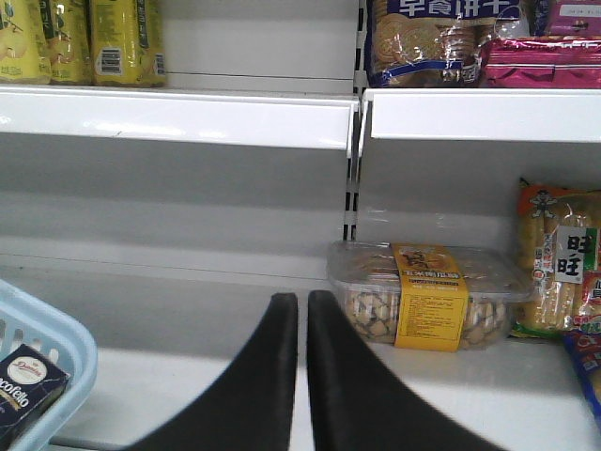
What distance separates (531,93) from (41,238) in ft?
2.437

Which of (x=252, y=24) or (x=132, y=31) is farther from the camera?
(x=252, y=24)

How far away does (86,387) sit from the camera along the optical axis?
33.0 cm

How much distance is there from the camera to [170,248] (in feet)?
2.407

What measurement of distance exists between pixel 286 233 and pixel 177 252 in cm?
17.8

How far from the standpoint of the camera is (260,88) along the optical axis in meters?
0.647

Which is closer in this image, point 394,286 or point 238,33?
point 394,286

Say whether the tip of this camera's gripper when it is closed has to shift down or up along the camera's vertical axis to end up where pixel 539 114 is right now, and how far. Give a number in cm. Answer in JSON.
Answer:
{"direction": "up", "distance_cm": 8.8}

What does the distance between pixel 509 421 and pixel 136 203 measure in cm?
57.1

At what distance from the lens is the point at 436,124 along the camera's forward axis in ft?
0.930

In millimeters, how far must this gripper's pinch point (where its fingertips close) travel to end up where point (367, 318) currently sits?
463

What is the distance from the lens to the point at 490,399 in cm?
47.9

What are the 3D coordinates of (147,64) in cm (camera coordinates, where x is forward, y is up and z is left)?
(57.1, 18.0, 18.5)

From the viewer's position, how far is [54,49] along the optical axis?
479 millimetres

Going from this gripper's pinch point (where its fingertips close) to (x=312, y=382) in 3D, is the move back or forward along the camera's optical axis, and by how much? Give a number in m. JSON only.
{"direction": "back", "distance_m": 0.025}

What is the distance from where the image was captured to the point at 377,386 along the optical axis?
0.075 meters

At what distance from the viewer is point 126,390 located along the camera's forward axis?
0.485 m

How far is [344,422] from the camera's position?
64 millimetres

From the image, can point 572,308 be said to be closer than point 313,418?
No

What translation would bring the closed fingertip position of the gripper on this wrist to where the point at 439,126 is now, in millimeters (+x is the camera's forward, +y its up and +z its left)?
(163, 82, -85)

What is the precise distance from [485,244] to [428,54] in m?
0.293

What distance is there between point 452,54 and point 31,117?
40.8 cm

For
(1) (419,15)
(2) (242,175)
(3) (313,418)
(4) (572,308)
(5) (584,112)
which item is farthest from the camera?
(2) (242,175)

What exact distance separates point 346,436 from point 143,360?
20.90 inches

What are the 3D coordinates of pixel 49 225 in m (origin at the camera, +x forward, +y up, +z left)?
(0.753, -0.023, 0.401)

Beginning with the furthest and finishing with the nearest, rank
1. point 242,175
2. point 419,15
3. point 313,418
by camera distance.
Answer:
1. point 242,175
2. point 419,15
3. point 313,418

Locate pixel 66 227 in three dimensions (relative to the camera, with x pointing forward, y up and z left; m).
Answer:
(0.750, -0.026, 0.373)
